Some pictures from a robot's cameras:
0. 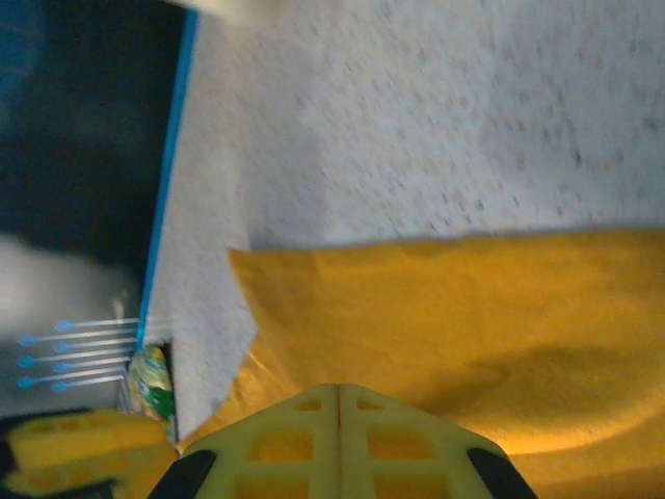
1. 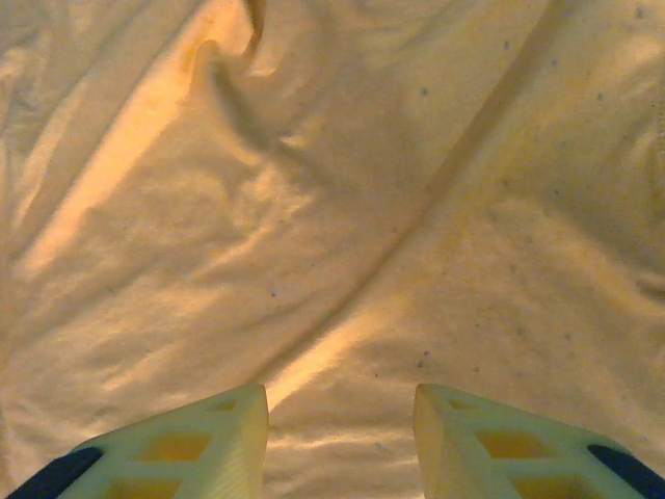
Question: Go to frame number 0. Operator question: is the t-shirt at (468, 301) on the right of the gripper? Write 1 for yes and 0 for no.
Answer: 1

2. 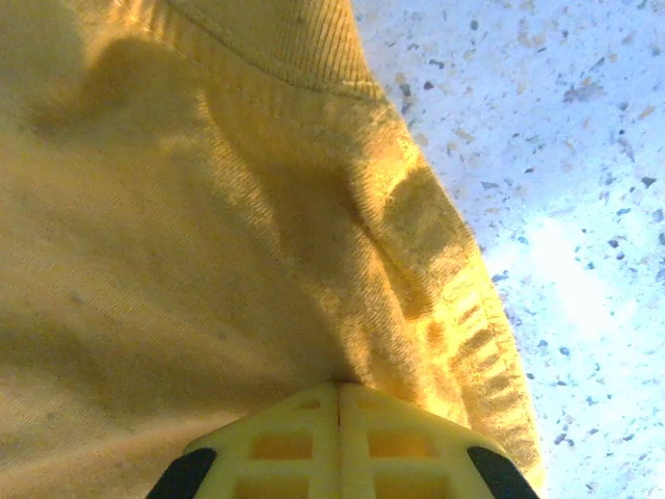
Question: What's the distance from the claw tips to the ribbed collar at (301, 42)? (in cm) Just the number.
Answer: 7.6

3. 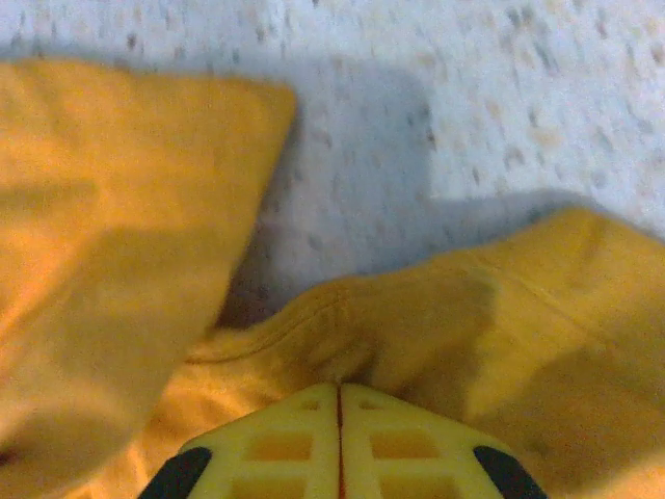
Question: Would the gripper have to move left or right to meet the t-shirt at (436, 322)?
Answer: right

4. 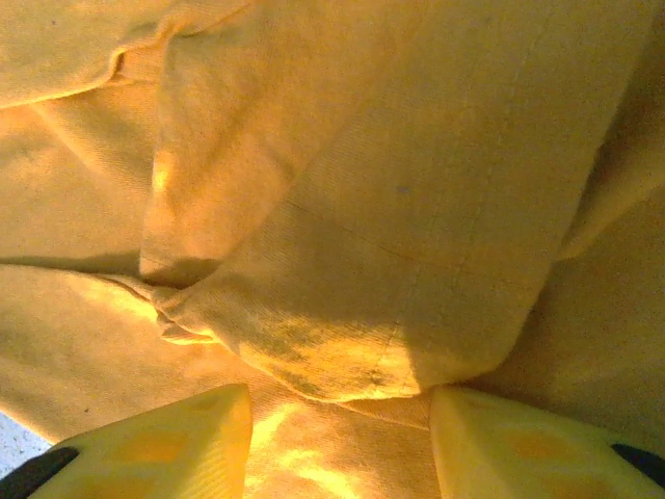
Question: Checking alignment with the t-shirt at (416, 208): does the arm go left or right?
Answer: right

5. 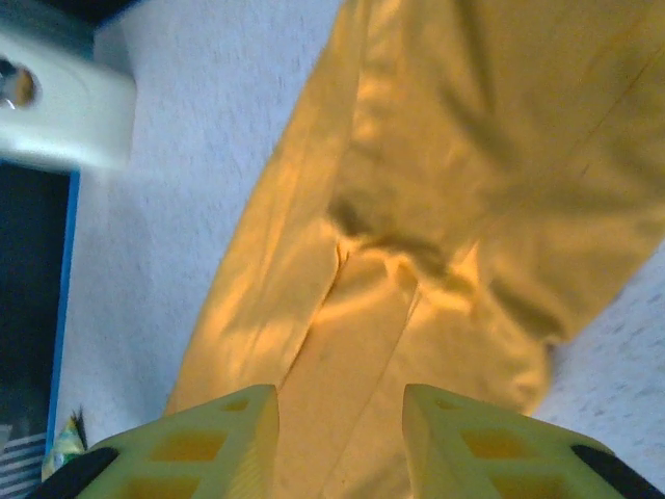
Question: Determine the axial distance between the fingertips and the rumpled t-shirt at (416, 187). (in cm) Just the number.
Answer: 15.7

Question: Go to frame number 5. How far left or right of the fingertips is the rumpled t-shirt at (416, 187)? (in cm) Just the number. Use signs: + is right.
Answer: 4.5

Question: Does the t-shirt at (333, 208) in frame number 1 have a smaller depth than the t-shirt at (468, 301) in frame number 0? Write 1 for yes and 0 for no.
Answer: 0

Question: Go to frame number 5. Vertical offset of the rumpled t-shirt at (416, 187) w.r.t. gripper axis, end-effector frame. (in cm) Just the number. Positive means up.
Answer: 0.3

